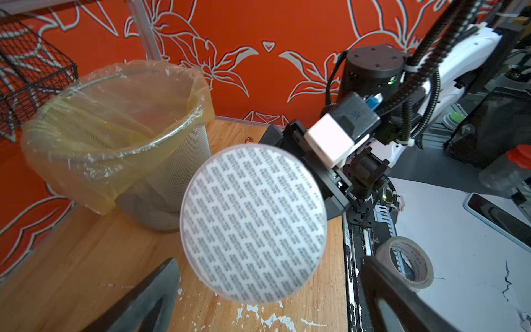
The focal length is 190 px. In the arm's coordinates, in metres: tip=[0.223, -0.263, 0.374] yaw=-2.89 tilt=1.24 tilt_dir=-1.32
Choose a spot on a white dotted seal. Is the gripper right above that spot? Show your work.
White dotted seal: at (252, 224)
Spot straight below the gripper: (269, 280)
Gap right in the picture ≈ -0.010 m
Gap up in the picture ≈ 0.024 m
Picture right, in the arm's axes = (cos(yaw), sin(yaw)) = (cos(-2.89), sin(-2.89)) = (-0.969, -0.249)
Picture up, in the arm's axes = (-sin(yaw), cos(yaw)) = (0.249, -0.969)
Move = gap right · picture right + gap up · picture up = -0.010 · (-0.969, -0.249) + 0.024 · (0.249, -0.969) = (0.016, -0.021) m
New position = tip + move = (0.223, -0.263) + (0.016, -0.021) = (0.239, -0.284) m
Length of the move = √(0.016² + (-0.021)²) = 0.026 m
Lined up (within 0.02 m)? 0.026 ≥ 0.02, so no
